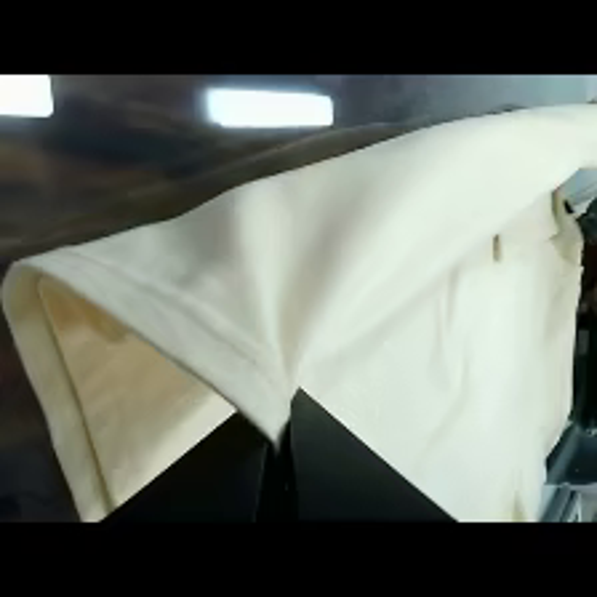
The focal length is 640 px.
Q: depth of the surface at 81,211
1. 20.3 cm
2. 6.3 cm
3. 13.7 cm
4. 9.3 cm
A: 1. 20.3 cm
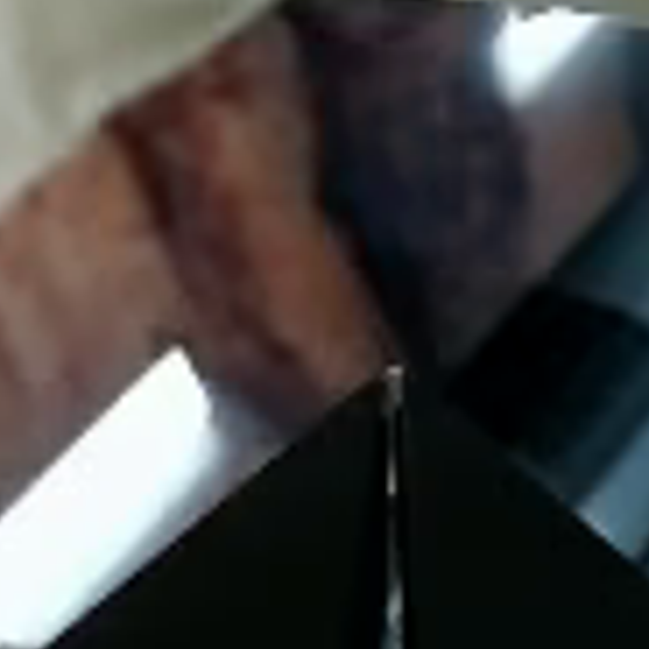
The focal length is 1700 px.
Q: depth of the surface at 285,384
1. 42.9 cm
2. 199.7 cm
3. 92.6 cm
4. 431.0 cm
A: 1. 42.9 cm
